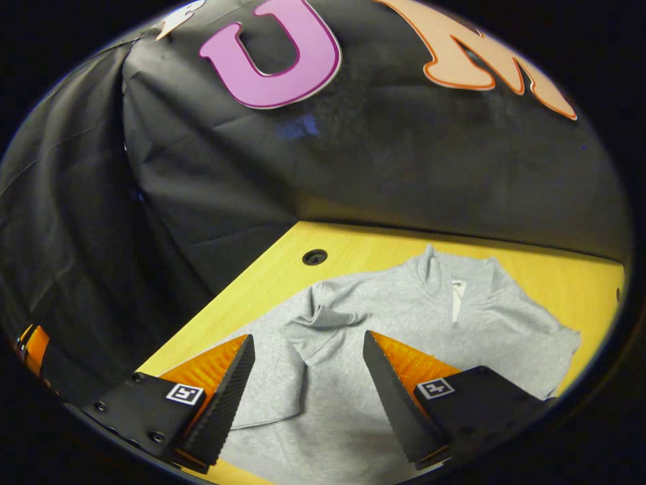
Q1. Verify: point x=437, y=334 has smaller depth from the camera than point x=455, y=279. True or false?
A1. true

Q2. ok so point x=256, y=275 and point x=132, y=277, which one is further away from the camera in this shot
Use a full sentence.
A2. Of point x=256, y=275 and point x=132, y=277, the one with the larger depth is point x=132, y=277.

Q3. Let me know the depth of point x=435, y=127. [centimeters] Use a full sentence.
A3. From the viewpoint of this photo, point x=435, y=127 is 25.9 cm away.

Q4. Based on this photo, what's the distance between point x=455, y=279 and point x=167, y=205? [centimeters] Use a full sentence.
A4. As the crow flies, point x=455, y=279 to point x=167, y=205 is 73.6 cm.

Q5. How far does the camera sit from point x=203, y=205? [centimeters] Use a full sentence.
A5. The z-distance from the camera to point x=203, y=205 is 51.2 cm.

Q6. What's the z-distance of point x=167, y=205 from the camera? [centimeters] Use a full sentence.
A6. From the viewpoint of this photo, point x=167, y=205 is 51.9 cm away.

